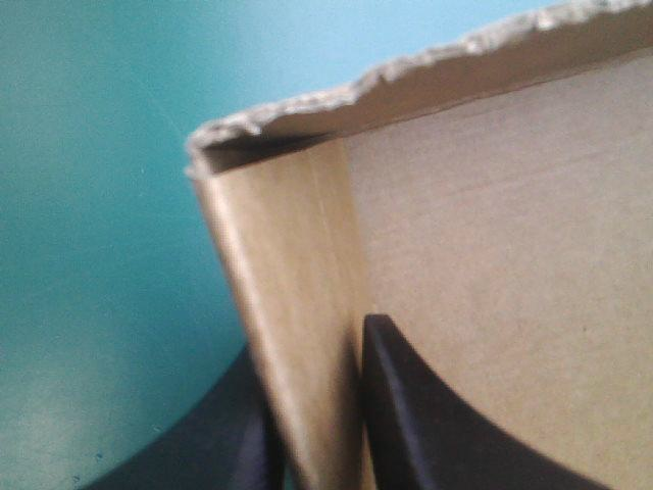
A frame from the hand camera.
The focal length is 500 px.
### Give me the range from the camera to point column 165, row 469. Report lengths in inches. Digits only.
2.5

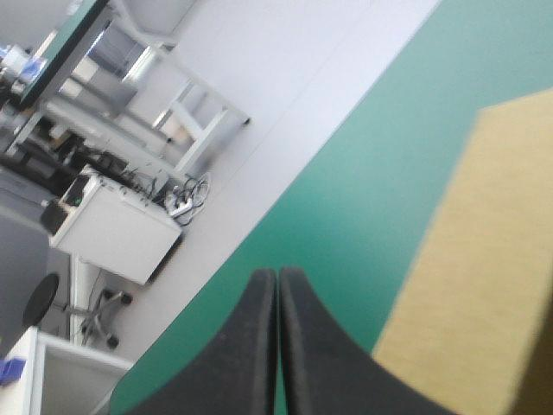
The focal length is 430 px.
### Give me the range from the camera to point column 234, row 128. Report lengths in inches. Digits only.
108.6

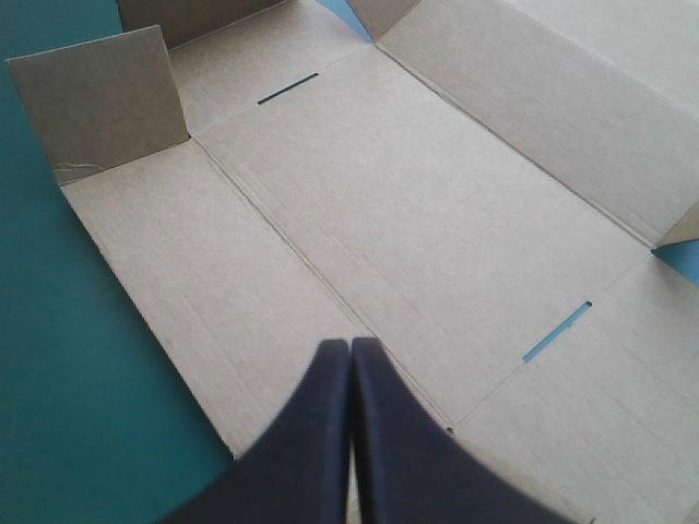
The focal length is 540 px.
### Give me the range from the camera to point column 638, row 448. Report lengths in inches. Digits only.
11.0

